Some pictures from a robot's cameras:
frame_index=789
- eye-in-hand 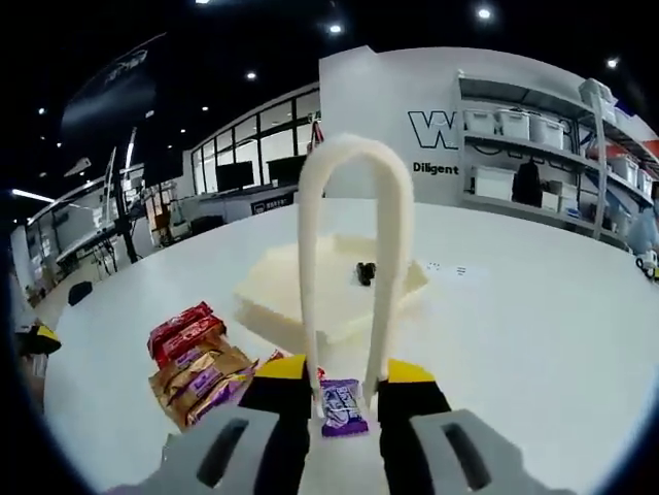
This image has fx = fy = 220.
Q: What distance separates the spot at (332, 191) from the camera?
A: About 3.3 metres.
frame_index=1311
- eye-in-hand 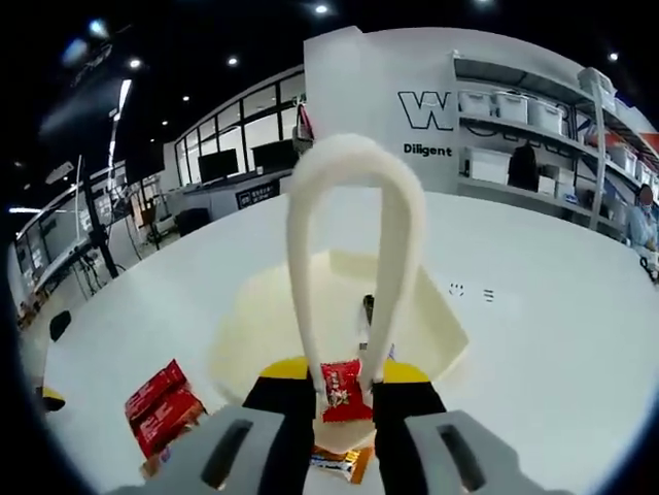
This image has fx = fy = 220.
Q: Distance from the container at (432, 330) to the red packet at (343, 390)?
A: About 0.1 metres.
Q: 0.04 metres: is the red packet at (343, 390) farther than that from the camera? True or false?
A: True.
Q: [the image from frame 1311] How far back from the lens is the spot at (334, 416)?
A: About 0.1 metres.
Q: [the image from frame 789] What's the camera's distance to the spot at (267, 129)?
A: About 3.9 metres.
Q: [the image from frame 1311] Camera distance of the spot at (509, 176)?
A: About 1.4 metres.
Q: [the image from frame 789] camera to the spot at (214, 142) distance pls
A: About 4.5 metres.
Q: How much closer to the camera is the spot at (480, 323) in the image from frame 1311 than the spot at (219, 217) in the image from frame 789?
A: 2.1 metres.
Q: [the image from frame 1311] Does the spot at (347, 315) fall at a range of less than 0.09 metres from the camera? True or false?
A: False.
